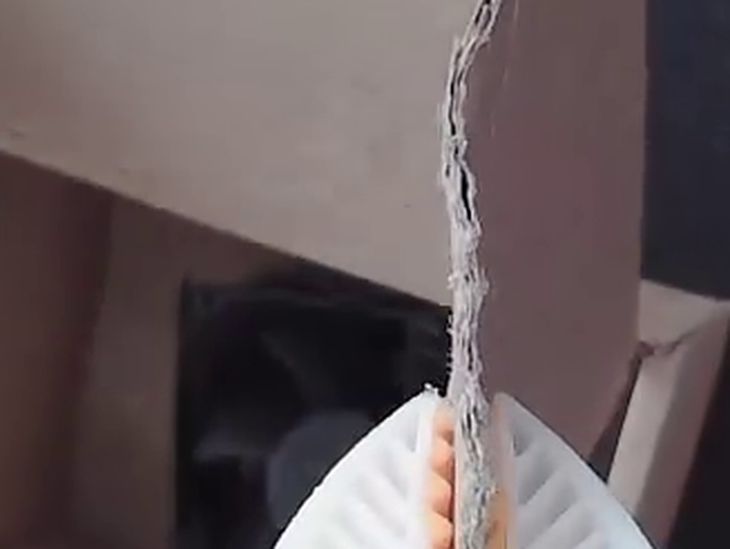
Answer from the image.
Looking at the black cooling fan at pixel x=284, y=442 and point x=677, y=367, the camera sits closer to point x=677, y=367.
Relative to the camera, point x=16, y=130 sits at a depth of 237 millimetres.
A string stretched from the black cooling fan at pixel x=284, y=442 to point x=16, y=130 would measure 107 millimetres.
